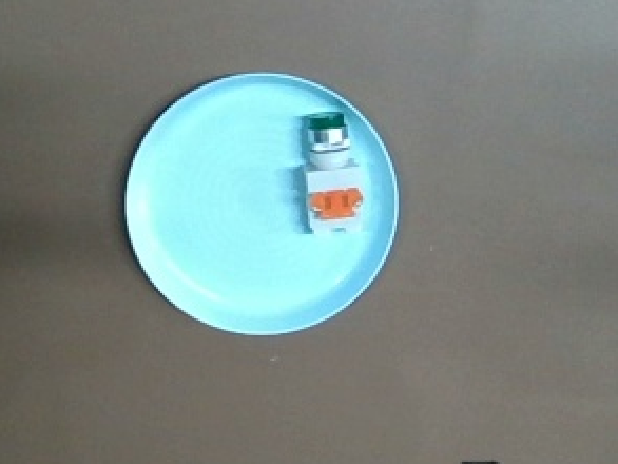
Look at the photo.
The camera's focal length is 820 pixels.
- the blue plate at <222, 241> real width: 18.3cm.
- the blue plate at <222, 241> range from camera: 57.1cm.
